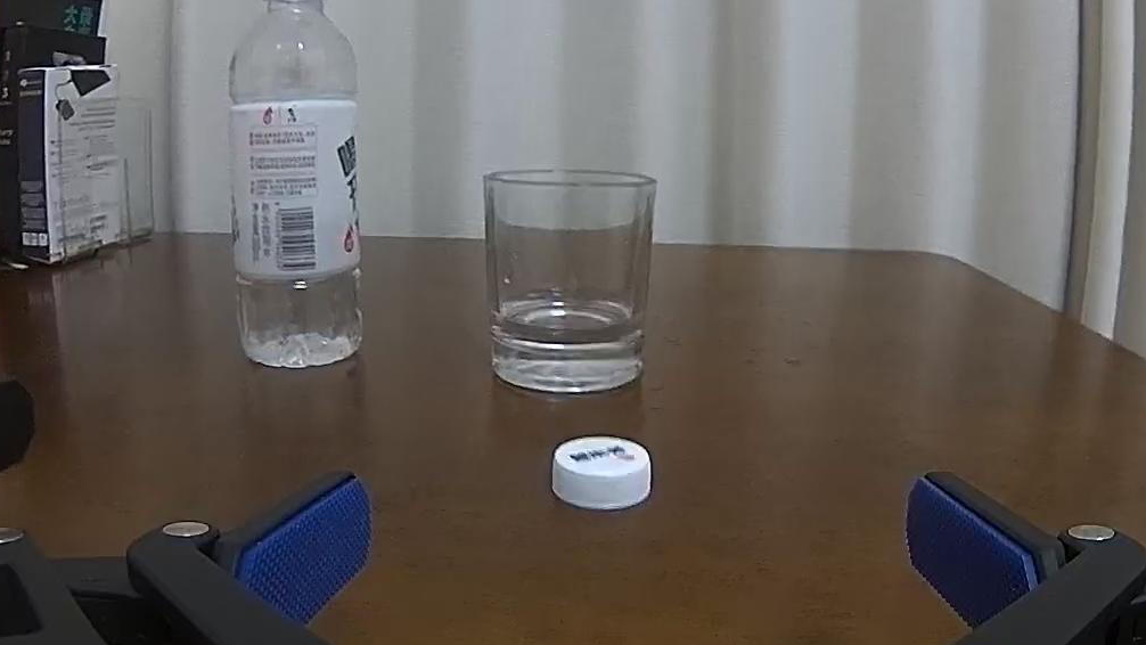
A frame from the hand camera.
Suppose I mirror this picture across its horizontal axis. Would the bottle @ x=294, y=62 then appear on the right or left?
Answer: left
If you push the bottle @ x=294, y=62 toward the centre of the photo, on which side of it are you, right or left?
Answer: left
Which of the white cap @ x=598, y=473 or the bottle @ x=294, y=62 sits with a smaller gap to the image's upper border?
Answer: the bottle
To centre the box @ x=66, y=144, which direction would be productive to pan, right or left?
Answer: left
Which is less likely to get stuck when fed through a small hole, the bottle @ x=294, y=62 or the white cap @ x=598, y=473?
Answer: the white cap
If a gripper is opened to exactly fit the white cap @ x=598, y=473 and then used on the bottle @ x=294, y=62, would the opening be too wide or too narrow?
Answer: too narrow
